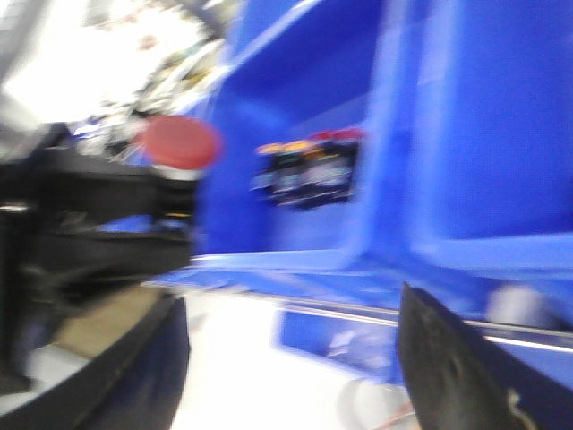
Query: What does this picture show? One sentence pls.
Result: A blurry wrist-camera view of blue bins on a pale surface, with a black object with a round red top on the left.
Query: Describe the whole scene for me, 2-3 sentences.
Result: Several blue bins sit on a light surface, and one holds a few small dark items with orange and red tops. On the left is a dark device with a round red button-like cap on it. Two dark gripper fingers show at the bottom edge, and the image is fairly blurry.
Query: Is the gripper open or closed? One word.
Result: Open
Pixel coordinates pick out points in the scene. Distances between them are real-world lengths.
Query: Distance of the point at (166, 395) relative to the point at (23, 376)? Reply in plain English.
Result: About 16.5 centimetres.
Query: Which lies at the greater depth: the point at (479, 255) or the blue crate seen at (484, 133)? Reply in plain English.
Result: It would be the blue crate seen at (484, 133).
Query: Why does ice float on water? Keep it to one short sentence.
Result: Ice is less dense than liquid water.
